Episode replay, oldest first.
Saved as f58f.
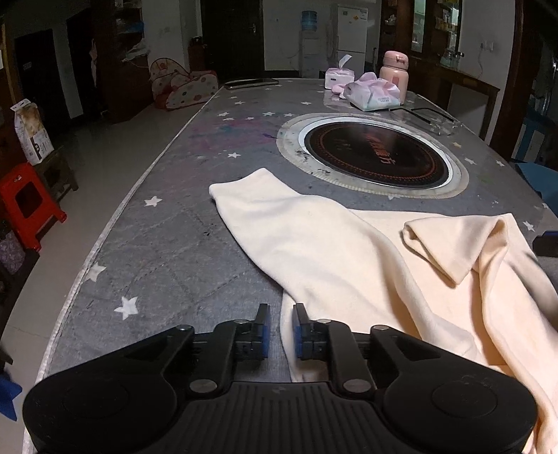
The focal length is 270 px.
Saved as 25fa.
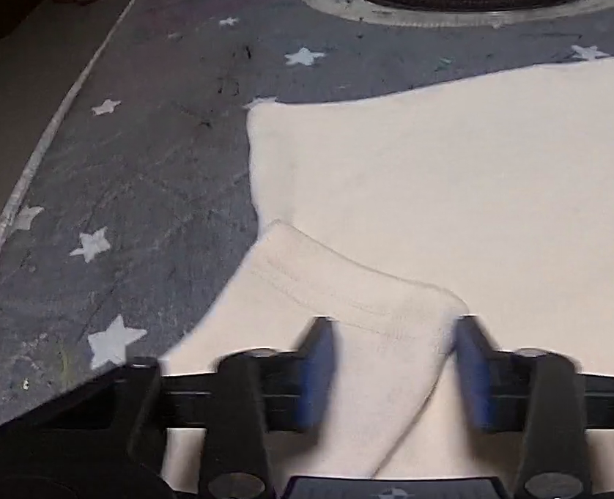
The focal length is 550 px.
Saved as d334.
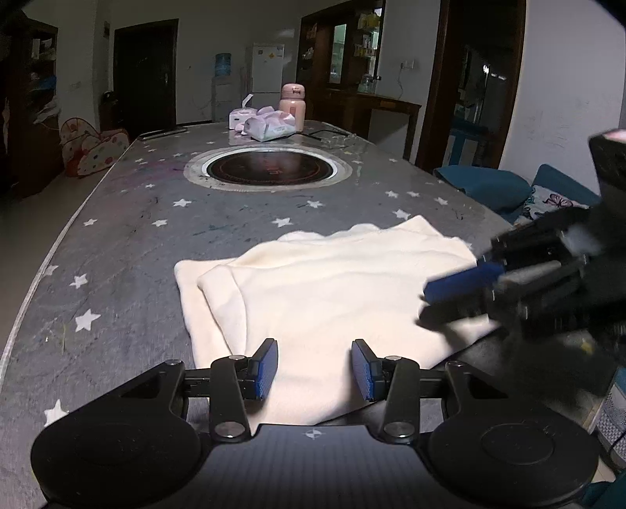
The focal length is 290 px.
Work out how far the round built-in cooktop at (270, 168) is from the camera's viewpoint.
50.7 cm.
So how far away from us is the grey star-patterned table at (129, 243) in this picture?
27.3 cm.
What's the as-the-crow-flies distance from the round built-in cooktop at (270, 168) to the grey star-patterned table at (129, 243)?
31.0 cm.
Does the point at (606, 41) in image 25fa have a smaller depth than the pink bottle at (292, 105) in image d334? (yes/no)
Yes.
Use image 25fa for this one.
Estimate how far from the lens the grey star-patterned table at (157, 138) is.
30.1 cm.
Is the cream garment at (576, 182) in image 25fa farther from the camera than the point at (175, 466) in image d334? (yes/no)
Yes.
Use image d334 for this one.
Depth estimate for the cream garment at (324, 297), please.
20.1 cm.
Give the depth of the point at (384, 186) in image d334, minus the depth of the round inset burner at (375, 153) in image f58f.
9.6 cm.
